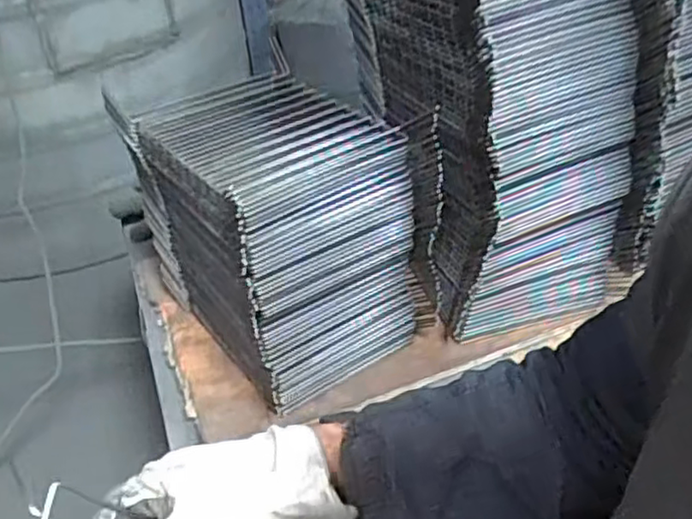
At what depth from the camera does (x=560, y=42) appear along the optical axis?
0.68 m

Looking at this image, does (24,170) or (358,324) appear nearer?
(358,324)

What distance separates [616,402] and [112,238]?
1463mm

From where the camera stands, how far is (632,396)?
45.8 cm

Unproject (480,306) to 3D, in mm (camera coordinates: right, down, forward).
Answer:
(152, 53, 767)

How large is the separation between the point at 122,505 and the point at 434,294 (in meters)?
0.45

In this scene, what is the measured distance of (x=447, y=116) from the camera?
0.72 m

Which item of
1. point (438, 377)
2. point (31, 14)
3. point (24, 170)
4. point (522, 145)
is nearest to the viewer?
point (522, 145)

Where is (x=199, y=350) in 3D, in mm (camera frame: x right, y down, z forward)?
(-173, 108, 794)

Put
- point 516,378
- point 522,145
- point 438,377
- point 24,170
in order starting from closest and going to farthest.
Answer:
point 516,378
point 522,145
point 438,377
point 24,170

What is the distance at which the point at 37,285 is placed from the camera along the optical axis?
5.490 feet

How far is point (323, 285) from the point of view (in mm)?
662

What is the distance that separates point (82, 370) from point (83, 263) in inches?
13.95

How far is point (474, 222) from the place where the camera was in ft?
2.43

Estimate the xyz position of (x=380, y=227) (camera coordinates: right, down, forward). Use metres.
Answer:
(0.034, -0.032, 0.664)

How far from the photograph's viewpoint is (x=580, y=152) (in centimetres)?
72.4

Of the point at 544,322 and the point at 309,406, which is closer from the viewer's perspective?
the point at 309,406

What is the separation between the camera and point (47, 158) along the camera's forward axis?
152.0 centimetres

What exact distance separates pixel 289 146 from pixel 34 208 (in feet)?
3.69

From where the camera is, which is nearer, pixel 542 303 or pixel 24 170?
pixel 542 303

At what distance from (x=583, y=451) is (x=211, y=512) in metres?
0.25

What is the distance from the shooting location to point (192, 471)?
423 mm

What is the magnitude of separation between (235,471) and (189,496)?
1.29 inches
